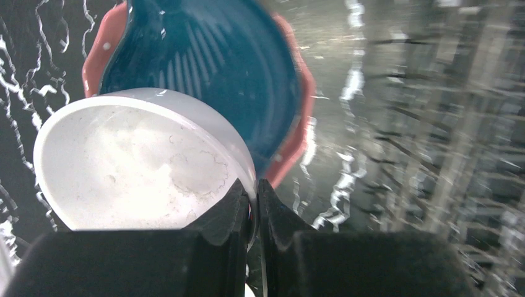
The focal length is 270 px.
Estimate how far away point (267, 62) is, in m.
0.199
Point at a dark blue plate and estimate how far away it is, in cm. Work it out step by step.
Pixel: (229, 74)
Edges: (127, 20), (298, 110)
Apparent size = √((298 − 127)² + (110 − 20)²) = 193 px
Physical size ≈ 14.4 cm
Depth = focal length × physical size ÷ apparent size = 270 × 14.4 ÷ 193 = 20.1 cm
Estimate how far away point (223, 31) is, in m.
0.196
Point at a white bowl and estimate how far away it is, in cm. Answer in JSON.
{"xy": [142, 167], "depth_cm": 14.7}
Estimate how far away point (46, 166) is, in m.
0.120
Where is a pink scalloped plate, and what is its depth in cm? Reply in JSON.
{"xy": [296, 124], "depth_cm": 23.2}
